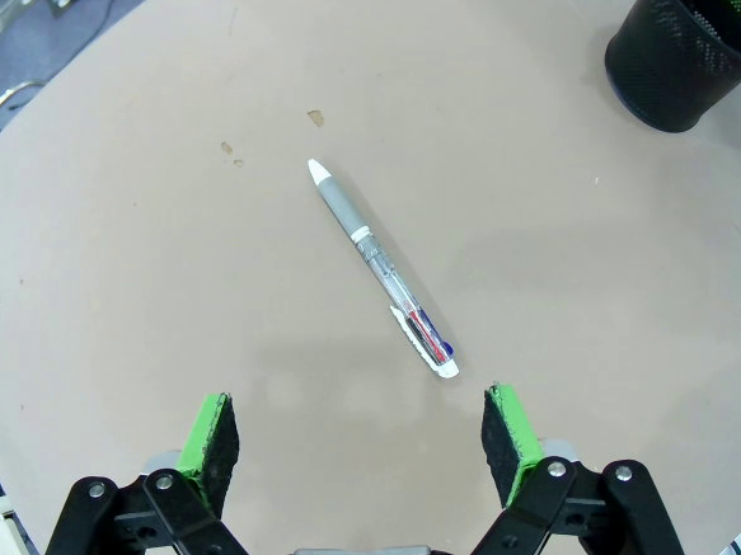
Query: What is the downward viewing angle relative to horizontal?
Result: 82°
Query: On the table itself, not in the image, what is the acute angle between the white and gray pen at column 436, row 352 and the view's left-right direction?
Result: 56°
